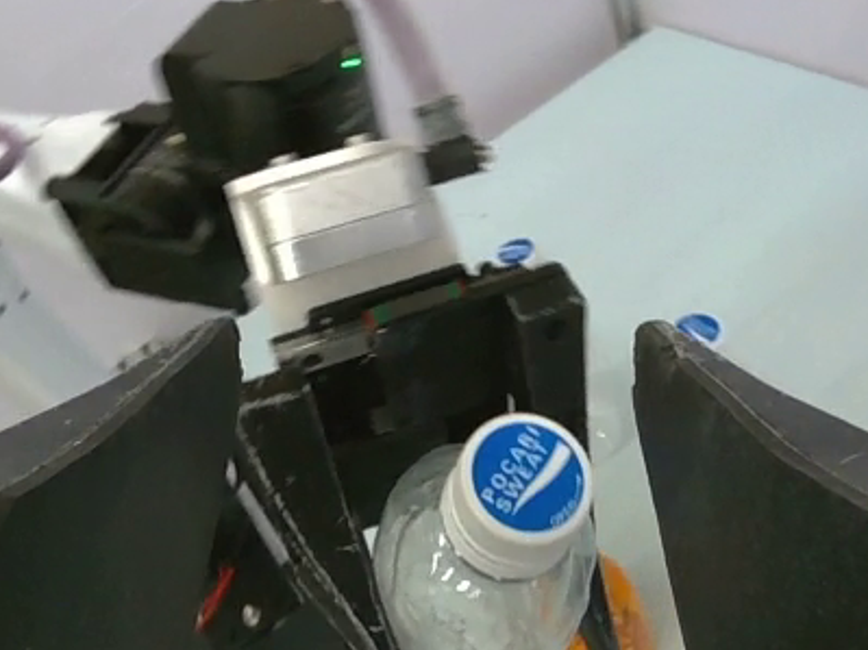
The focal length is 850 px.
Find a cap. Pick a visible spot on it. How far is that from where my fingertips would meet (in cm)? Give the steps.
Where the fingertips would meet: pixel (433, 338), depth ≈ 14.9 cm
Cap: pixel (521, 488), depth ≈ 17.7 cm
Forward = object depth − fingertip depth = 17.7 − 14.9 = 2.8 cm
Right of the fingertips ≈ 1.8 cm
Down from the fingertips ≈ 3.5 cm
Distance = √(forward² + right² + down²) = √(2.8² + 1.8² + 3.5²) = 4.8 cm
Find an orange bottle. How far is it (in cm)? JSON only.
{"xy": [640, 633], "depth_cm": 52.0}
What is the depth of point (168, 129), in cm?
31.4
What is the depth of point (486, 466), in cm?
17.9
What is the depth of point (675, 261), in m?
0.788
